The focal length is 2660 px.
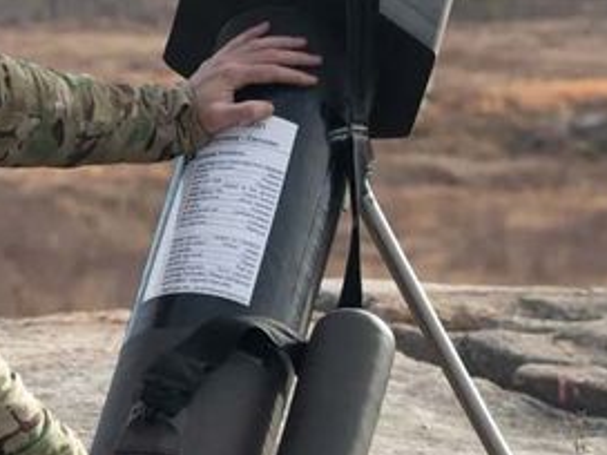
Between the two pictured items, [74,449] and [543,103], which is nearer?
[74,449]

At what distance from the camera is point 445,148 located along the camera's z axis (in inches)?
2597

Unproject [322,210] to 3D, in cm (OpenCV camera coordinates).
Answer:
(4, -4, 596)

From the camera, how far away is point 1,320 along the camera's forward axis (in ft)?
36.2

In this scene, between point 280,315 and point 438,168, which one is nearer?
point 280,315

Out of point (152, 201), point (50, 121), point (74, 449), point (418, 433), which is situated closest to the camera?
point (74, 449)

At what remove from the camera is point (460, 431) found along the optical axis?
912cm

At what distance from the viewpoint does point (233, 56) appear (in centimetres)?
602

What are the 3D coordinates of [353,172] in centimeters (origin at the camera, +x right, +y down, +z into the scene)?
(11, -12, 600)

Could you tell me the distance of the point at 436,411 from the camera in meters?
9.36

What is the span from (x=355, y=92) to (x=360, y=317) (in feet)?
1.80

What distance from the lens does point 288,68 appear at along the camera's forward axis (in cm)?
601

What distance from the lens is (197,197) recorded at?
5.91 meters

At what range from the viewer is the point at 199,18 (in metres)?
6.26

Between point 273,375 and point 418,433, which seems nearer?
point 273,375

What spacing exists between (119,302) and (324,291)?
854 inches

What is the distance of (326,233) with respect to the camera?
6012 mm

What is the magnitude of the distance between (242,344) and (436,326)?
0.56 m

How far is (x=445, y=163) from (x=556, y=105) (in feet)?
25.0

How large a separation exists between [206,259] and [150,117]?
37 centimetres

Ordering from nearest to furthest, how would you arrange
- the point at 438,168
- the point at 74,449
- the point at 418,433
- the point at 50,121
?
the point at 74,449 < the point at 50,121 < the point at 418,433 < the point at 438,168

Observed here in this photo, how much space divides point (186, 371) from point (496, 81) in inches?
2934

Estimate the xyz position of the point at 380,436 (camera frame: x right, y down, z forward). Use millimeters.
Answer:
(255, 691, 8845)
